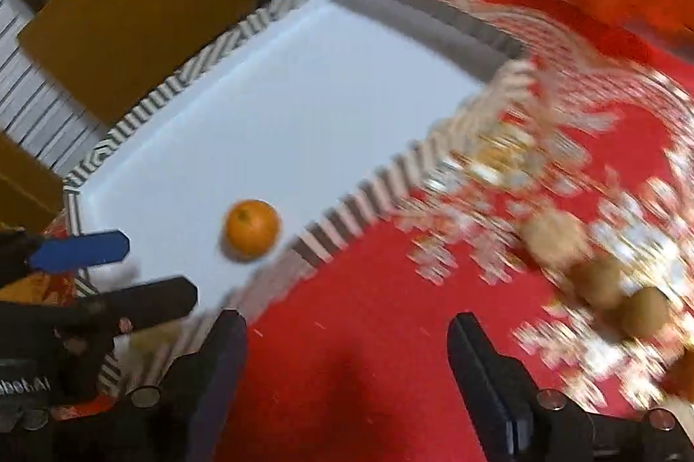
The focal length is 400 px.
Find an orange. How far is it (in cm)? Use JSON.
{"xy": [251, 226], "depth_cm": 21.6}
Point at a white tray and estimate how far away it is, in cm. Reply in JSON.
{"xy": [324, 84], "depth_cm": 29.6}
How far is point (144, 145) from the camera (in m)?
0.338
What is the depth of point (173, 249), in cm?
26.5
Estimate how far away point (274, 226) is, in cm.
22.4
